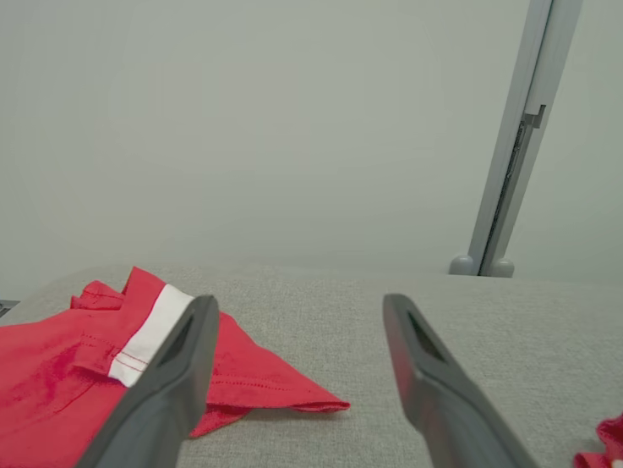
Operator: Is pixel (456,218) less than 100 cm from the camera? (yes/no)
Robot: yes
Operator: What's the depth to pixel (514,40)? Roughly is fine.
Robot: 62 cm
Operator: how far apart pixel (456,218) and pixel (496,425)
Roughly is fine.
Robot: 71 cm
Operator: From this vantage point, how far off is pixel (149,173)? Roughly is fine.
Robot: 73 cm
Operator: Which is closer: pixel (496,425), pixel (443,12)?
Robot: pixel (496,425)
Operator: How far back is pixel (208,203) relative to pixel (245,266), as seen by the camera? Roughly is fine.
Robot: 30 cm
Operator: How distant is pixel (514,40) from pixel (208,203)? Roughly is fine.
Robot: 54 cm
